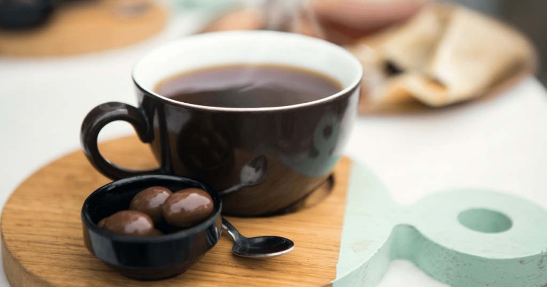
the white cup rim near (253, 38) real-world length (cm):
11.1
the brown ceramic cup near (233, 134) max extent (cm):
11.7
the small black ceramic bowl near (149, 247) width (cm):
5.2
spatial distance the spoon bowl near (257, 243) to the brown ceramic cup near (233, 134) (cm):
4.7
